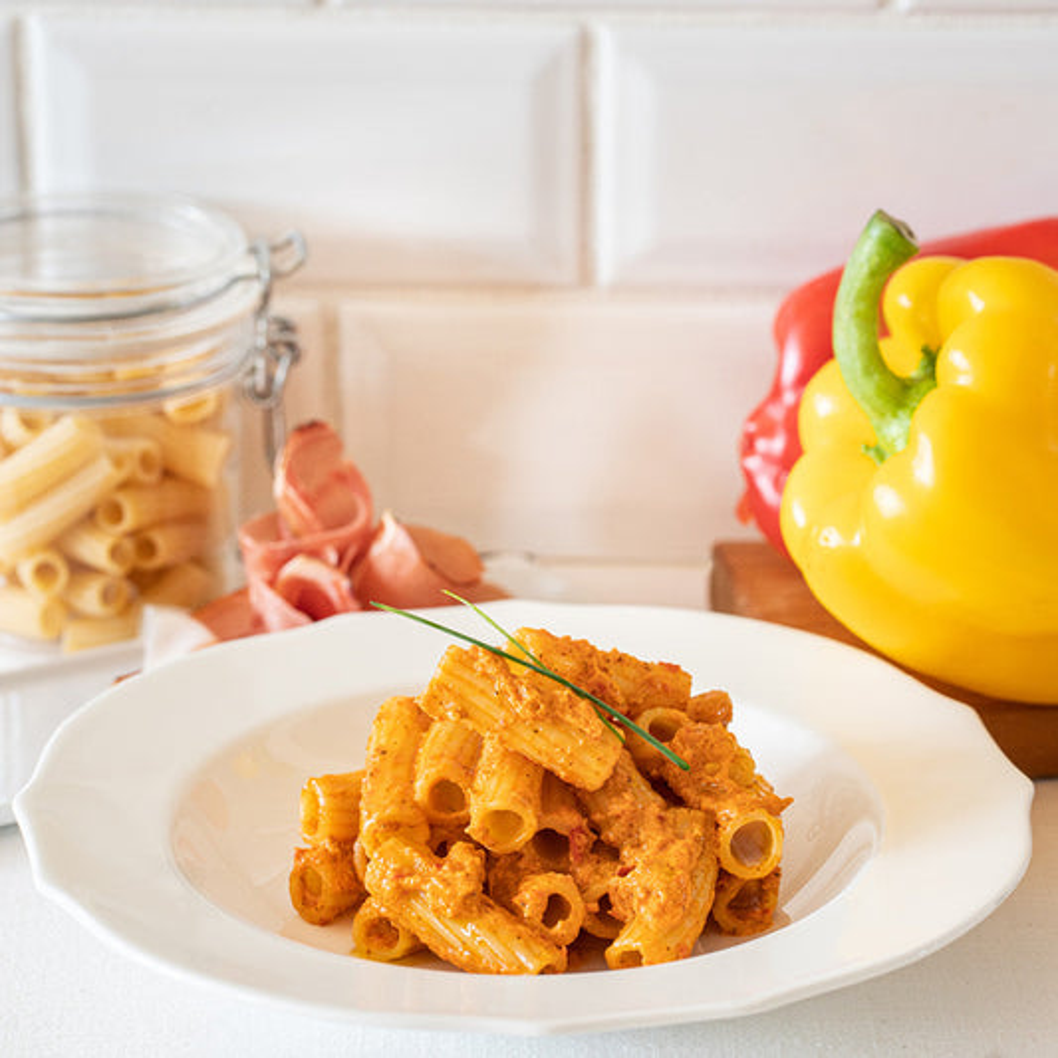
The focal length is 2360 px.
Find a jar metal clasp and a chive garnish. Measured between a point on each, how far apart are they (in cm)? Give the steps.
Jar metal clasp: pixel (272, 340), depth ≈ 75.2 cm
Chive garnish: pixel (538, 667), depth ≈ 53.8 cm
Offset across the image ≈ 12.4 cm
Depth offset = 75.2 − 53.8 = 21.4 cm
Straight-line distance = √(offset across the image² + depth offset²) = √(12.4² + 21.4²) = 24.7 cm
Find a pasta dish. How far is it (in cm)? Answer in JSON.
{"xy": [544, 816], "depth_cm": 53.7}
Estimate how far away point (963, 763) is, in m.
0.570
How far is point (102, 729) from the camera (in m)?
0.577
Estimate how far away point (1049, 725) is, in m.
0.638
